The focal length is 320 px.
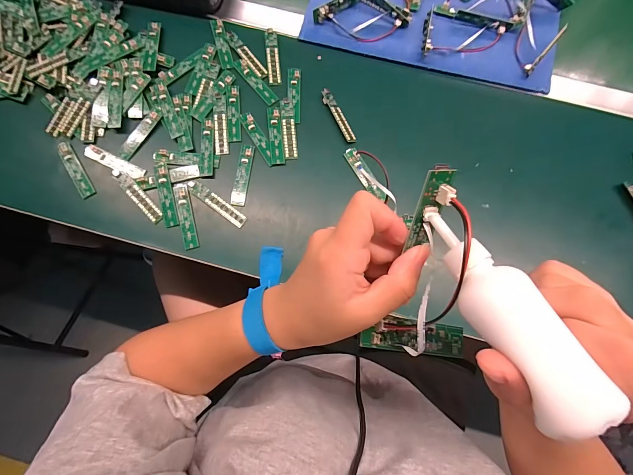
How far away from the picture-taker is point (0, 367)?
106.6 cm

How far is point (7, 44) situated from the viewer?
44.1cm

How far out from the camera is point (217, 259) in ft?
1.300

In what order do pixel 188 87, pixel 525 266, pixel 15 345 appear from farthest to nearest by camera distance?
pixel 15 345, pixel 188 87, pixel 525 266

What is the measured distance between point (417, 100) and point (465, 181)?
0.434 feet

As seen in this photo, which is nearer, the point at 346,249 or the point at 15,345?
the point at 346,249

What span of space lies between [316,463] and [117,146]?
0.435 meters

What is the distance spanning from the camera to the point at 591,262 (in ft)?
1.329

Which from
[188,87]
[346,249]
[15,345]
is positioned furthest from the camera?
[15,345]

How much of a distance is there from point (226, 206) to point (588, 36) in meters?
0.966

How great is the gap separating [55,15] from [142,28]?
0.409ft

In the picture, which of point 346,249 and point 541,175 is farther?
point 541,175

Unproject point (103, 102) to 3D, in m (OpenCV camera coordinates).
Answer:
(-0.283, -0.179, 0.426)

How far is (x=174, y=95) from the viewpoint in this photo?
0.432m

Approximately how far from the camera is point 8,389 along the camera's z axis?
3.602ft

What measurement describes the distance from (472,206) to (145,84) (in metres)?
0.468

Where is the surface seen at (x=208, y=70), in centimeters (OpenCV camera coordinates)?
(-15.1, -23.3, 44.6)

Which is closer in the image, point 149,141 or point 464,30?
point 149,141

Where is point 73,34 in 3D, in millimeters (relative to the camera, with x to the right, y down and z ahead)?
(-332, -278, 438)

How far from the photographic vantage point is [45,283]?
113.5 centimetres

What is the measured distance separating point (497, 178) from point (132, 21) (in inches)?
21.98

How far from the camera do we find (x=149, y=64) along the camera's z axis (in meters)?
0.439

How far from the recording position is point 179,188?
0.407m
